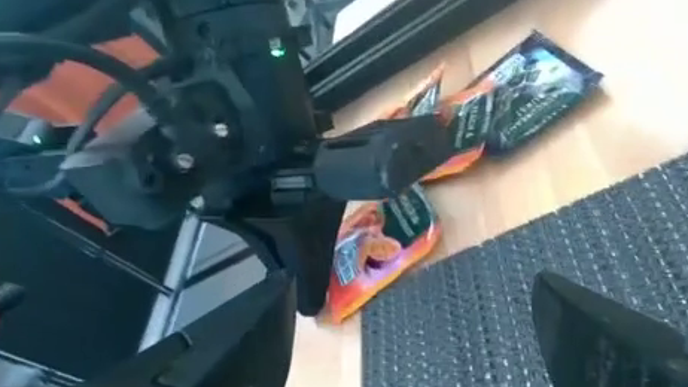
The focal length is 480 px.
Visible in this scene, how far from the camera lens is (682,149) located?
0.18 metres

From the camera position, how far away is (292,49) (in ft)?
0.70

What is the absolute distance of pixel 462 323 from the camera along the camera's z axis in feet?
0.67

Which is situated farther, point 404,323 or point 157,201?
point 404,323

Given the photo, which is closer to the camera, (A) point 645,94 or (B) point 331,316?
(A) point 645,94

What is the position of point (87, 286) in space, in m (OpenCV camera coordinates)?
(-0.984, 0.360, 1.903)

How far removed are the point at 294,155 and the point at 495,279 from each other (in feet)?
0.34

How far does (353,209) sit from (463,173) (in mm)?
72

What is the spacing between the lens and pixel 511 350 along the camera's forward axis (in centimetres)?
18.0

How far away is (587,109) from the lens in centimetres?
22.8

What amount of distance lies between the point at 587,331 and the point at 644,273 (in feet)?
0.35

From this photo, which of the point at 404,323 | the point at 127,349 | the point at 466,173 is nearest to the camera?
the point at 404,323

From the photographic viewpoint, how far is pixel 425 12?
371mm

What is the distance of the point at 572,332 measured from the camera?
0.09 m

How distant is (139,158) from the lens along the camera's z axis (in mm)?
170

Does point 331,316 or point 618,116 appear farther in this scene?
point 331,316

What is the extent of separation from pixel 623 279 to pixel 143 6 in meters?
0.21

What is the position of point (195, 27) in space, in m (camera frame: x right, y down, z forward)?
(-0.059, -0.067, 0.203)

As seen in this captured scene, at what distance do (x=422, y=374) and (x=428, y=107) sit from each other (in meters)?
0.16

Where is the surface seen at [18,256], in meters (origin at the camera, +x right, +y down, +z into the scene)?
(-1.134, 0.223, 1.746)

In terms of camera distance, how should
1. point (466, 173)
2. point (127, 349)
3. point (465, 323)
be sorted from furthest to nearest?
1. point (127, 349)
2. point (466, 173)
3. point (465, 323)

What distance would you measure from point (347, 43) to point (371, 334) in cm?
25.5

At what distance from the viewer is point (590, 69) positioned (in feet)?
0.78
